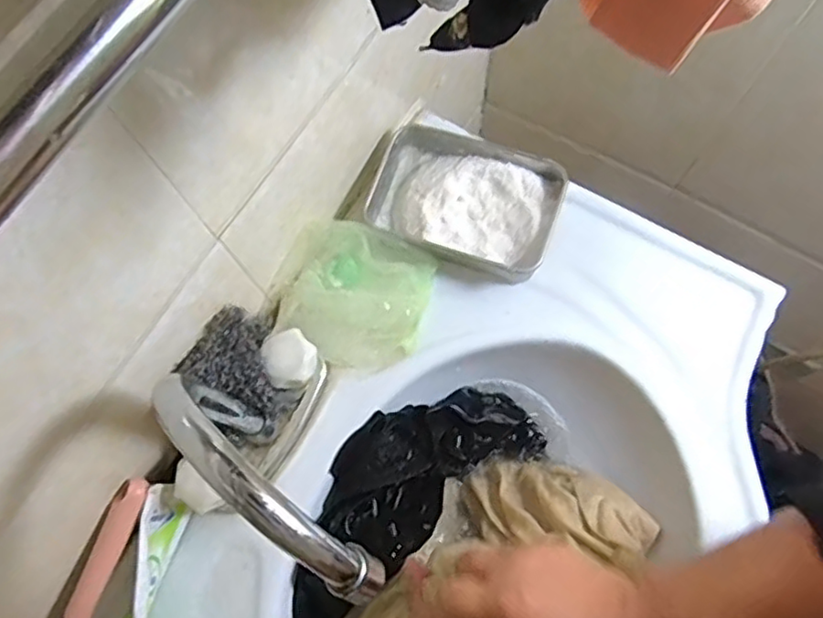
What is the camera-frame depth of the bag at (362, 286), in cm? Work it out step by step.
Edge pixels: (277, 271), (418, 334)
Actual size across the line of sight: about 12.4 cm
Apparent size = sqrt((418 - 277)^2 + (334 - 271)^2) = 154 px
Focal length: about 650 px
Depth = focal length * actual size / apparent size = 650 * 12.4 / 154 = 52.3 cm
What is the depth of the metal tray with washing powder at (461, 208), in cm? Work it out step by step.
Edge pixels: (379, 167), (553, 230)
Actual size across the line of sight: about 15.3 cm
Apparent size = sqrt((553 - 379)^2 + (230 - 167)^2) = 185 px
Depth = focal length * actual size / apparent size = 650 * 15.3 / 185 = 53.8 cm
